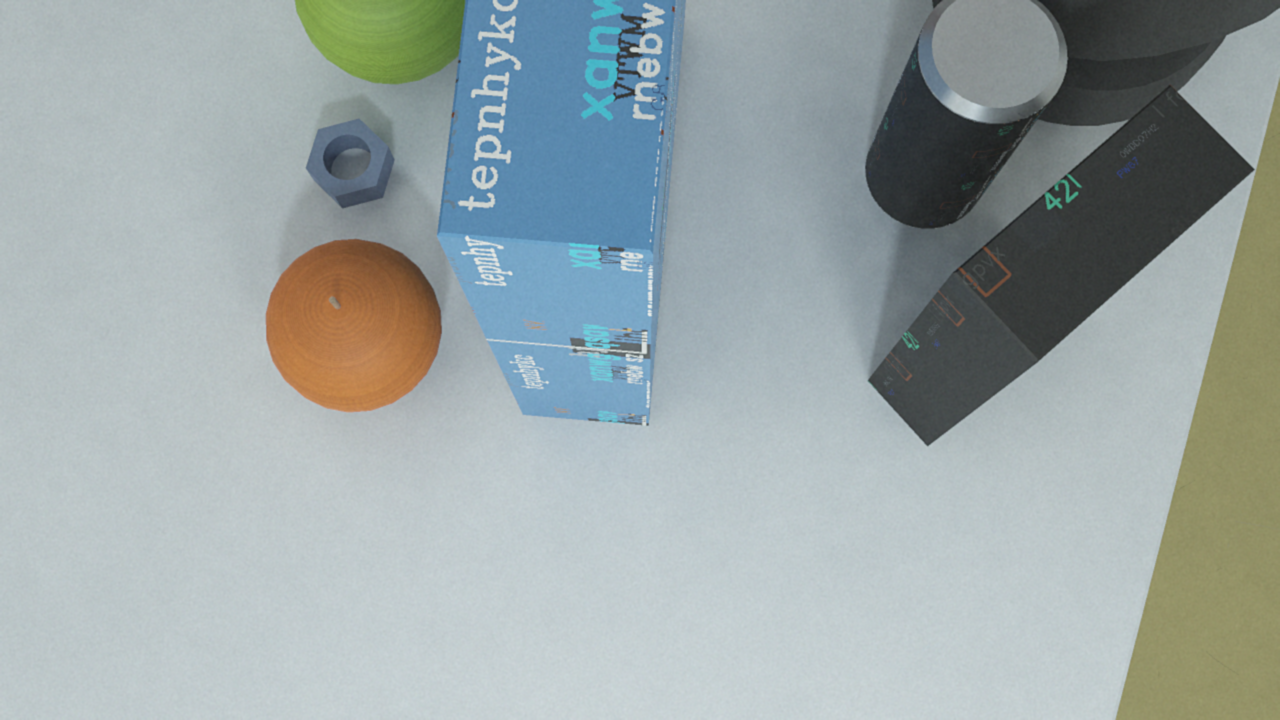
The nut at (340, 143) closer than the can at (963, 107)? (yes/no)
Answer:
No.
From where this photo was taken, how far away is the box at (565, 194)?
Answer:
360 mm.
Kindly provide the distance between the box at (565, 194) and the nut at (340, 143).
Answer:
300 mm.
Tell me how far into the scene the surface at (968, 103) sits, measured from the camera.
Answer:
503 mm.
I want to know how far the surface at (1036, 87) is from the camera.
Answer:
504 mm.
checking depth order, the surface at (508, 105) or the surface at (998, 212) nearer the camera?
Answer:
The surface at (508, 105).
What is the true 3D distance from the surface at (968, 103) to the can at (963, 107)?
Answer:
2 mm.
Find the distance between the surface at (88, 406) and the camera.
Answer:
617 mm.
